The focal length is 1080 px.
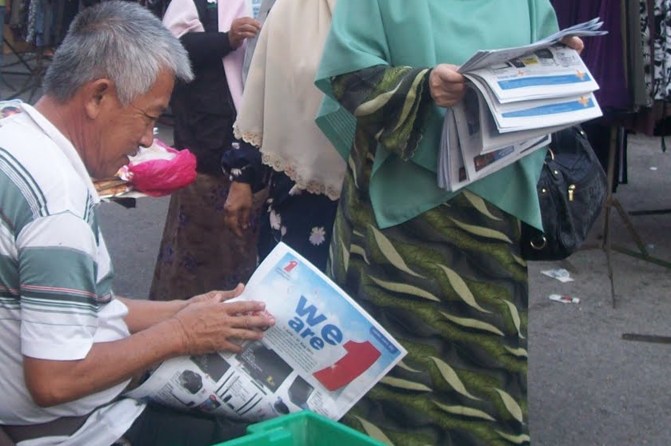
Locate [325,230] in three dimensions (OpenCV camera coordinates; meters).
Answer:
(-0.03, 0.02, 3.23)

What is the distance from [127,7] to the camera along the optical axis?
215 cm

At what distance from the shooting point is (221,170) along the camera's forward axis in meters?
3.93

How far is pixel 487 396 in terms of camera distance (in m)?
2.69

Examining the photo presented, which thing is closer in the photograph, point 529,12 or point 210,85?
point 529,12

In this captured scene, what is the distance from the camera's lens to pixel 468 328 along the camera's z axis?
2.66 metres

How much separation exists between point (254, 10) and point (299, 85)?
0.79m

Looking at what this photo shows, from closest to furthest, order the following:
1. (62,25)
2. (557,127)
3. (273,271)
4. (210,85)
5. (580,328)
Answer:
(273,271), (557,127), (210,85), (580,328), (62,25)

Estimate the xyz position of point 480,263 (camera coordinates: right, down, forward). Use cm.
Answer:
(35, 10, 267)

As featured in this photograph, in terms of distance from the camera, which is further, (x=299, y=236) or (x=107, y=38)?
(x=299, y=236)

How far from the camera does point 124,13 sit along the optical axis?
2104mm

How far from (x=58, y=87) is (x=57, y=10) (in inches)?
322

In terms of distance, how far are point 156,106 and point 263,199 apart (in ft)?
5.07

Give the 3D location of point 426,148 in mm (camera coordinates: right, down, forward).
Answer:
(220, -181, 2601)

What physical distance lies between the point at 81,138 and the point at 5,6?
780 centimetres

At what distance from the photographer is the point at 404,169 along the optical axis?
2.63 meters

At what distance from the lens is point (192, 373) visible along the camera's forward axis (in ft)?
6.68

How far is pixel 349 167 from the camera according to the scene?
2.79 meters

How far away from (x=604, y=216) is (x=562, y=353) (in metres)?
1.73

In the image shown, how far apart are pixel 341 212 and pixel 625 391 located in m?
2.19

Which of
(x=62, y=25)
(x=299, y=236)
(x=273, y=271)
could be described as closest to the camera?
(x=273, y=271)

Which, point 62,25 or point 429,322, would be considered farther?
point 62,25

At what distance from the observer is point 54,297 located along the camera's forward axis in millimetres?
1841
